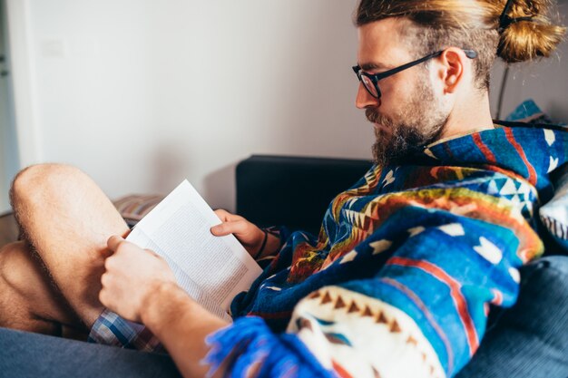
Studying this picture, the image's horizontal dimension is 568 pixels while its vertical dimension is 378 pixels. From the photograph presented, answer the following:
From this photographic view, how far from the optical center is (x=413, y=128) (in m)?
0.86

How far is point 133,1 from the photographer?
1.96 meters

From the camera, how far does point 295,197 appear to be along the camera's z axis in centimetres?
147

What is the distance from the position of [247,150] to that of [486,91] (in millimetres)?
1227

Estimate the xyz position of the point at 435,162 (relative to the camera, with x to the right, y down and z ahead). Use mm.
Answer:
(252, -44, 791)

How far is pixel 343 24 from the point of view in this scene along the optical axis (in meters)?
1.74

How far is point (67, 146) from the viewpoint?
7.34ft

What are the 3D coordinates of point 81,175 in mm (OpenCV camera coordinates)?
(-377, -25, 886)

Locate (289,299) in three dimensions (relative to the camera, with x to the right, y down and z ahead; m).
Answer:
(0.01, 0.17, 0.73)

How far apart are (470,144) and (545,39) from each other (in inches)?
12.5

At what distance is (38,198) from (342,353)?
0.63 meters

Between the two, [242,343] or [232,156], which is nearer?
[242,343]

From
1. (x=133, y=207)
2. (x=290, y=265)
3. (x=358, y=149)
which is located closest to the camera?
(x=290, y=265)

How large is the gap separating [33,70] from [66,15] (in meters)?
0.31

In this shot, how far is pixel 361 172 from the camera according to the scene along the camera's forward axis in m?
1.43

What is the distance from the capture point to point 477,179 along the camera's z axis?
2.14 ft

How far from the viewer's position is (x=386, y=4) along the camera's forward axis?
0.83 meters

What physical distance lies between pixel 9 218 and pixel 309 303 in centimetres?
237

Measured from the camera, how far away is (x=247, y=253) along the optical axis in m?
1.04

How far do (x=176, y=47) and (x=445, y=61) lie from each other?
4.55 feet

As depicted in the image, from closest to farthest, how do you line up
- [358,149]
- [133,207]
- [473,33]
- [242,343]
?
[242,343] → [473,33] → [133,207] → [358,149]

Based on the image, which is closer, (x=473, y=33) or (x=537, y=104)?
(x=473, y=33)

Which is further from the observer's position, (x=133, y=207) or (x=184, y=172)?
(x=184, y=172)
